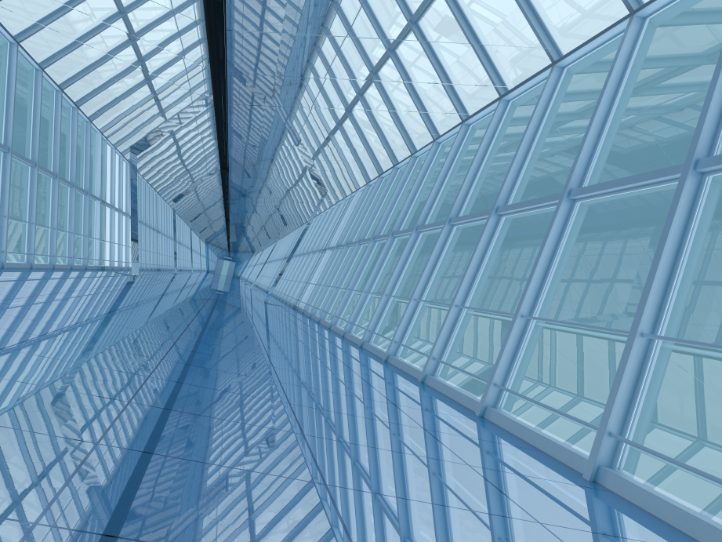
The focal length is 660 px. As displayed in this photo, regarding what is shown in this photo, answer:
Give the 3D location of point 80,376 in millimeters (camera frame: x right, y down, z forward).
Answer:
(-1763, 629, 4539)

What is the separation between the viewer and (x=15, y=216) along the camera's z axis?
27652 millimetres

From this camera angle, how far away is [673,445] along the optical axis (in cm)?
3998

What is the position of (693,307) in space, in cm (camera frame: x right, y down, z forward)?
(1900, 187, 4089)

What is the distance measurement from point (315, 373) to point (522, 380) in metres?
25.4

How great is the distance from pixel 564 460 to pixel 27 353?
3812 mm

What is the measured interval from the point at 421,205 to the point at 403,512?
25.3m

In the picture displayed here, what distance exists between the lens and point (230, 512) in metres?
2.73

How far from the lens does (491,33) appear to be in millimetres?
7902

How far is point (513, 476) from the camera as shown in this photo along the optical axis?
447cm

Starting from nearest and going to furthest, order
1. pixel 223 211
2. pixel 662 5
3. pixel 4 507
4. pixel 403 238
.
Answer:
1. pixel 4 507
2. pixel 662 5
3. pixel 403 238
4. pixel 223 211

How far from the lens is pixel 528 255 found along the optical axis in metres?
31.7

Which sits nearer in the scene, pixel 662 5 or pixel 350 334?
pixel 662 5

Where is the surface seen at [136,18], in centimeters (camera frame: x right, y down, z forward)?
(-310, -333, 849)

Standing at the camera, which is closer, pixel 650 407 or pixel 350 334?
pixel 350 334

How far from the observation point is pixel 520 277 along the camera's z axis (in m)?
30.9

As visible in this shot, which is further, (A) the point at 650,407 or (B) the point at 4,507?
(A) the point at 650,407

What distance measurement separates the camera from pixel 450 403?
24.0 ft

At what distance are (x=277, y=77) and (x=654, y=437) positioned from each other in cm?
3541

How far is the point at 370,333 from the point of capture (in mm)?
12785

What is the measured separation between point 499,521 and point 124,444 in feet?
5.55

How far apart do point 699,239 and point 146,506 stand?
4450 cm

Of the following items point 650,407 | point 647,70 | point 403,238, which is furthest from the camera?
point 647,70
